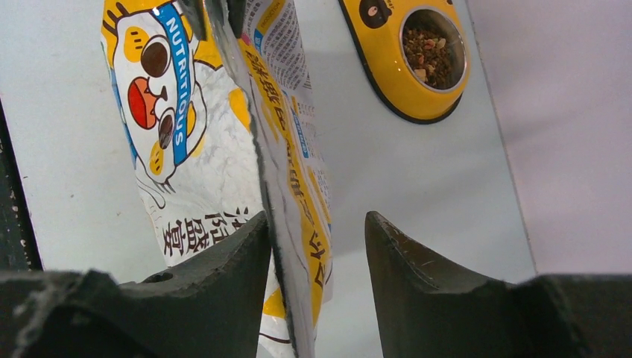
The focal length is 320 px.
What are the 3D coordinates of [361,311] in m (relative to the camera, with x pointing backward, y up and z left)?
(-0.440, -0.182, -0.059)

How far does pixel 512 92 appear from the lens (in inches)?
23.32

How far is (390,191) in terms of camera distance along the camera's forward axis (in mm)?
485

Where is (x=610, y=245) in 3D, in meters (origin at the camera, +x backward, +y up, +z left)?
(-0.508, -0.105, -0.466)

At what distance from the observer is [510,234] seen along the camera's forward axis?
0.59 meters

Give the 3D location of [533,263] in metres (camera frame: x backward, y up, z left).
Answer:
(-0.613, -0.163, -0.415)

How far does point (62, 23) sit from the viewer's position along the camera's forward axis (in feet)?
1.09

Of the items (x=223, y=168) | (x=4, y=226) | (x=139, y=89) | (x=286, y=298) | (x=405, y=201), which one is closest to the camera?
(x=286, y=298)

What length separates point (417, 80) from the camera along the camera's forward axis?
1.557 ft

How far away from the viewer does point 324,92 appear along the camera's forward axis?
1.497 ft

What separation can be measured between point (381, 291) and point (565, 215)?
23.97 inches

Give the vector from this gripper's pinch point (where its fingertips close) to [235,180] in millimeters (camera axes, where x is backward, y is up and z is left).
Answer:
(-23, 17, 44)

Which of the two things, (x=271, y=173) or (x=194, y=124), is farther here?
(x=194, y=124)

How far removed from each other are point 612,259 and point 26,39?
0.83m

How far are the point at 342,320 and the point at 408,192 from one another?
211mm

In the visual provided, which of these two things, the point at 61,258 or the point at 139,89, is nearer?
the point at 139,89

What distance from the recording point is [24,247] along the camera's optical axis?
29.8cm

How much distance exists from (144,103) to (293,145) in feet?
0.36

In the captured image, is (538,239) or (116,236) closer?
(116,236)

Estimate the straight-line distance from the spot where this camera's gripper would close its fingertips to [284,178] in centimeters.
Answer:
2.9

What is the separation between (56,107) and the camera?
32.2 cm

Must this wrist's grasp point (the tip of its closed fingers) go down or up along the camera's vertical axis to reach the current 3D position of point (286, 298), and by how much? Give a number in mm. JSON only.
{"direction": "down", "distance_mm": 34}

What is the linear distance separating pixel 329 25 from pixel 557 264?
58.3 centimetres

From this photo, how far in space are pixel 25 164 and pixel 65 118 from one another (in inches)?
2.20

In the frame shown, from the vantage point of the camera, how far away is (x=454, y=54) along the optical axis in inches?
20.80

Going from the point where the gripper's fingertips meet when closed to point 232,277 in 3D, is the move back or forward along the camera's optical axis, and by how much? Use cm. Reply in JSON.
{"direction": "back", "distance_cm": 6.6}

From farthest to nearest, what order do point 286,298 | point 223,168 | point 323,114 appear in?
point 323,114
point 223,168
point 286,298
